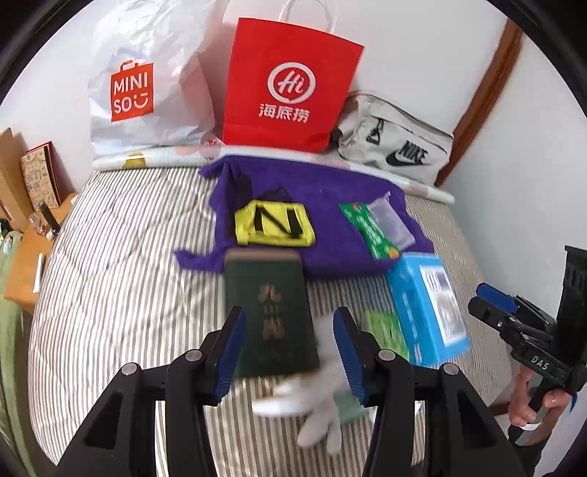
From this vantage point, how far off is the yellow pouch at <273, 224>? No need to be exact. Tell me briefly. Roughly 30 centimeters.
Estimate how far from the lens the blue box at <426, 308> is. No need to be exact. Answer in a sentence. The blue box at <426, 308> sits about 24 centimeters away.
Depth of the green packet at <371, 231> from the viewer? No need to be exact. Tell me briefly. Roughly 35 centimeters.
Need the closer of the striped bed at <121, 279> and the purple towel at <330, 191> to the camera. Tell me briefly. Closer: the striped bed
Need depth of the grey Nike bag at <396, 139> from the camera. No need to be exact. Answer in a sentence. That's 42 centimeters.
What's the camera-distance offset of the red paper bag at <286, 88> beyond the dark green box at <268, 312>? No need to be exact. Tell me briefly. 14 centimeters.
